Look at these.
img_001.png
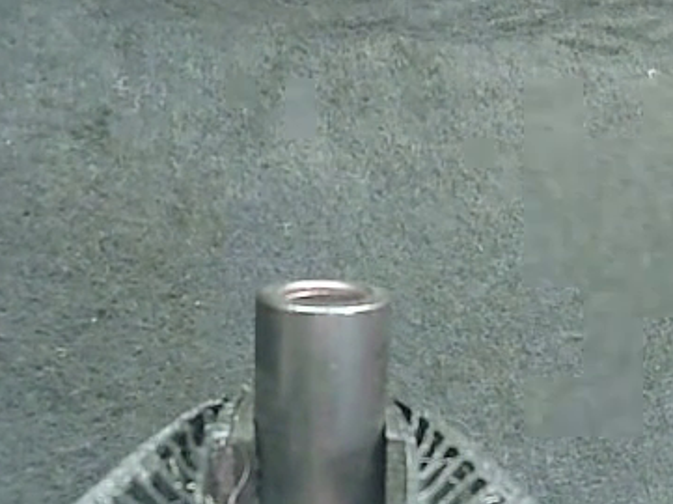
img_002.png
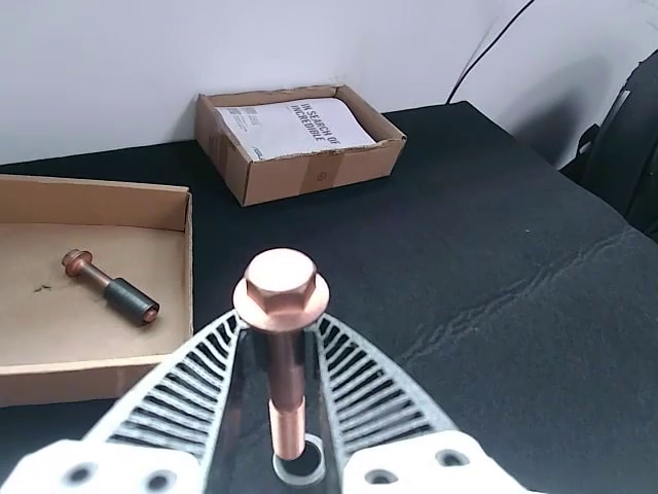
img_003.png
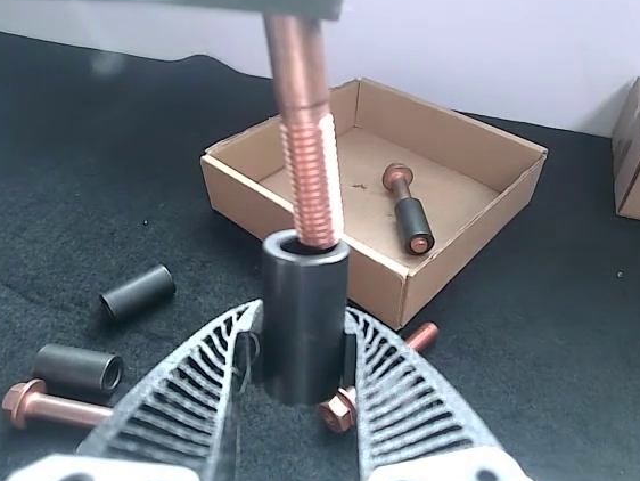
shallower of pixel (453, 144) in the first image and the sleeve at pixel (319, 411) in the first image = The sleeve at pixel (319, 411) in the first image
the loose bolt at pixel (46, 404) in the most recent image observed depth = 22.1 cm
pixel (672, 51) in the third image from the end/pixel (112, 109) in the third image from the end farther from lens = Pixel (672, 51) in the third image from the end
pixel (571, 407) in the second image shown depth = 37.5 cm
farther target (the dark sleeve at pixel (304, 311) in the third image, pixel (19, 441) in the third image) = Pixel (19, 441) in the third image
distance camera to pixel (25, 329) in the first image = 15.1 cm
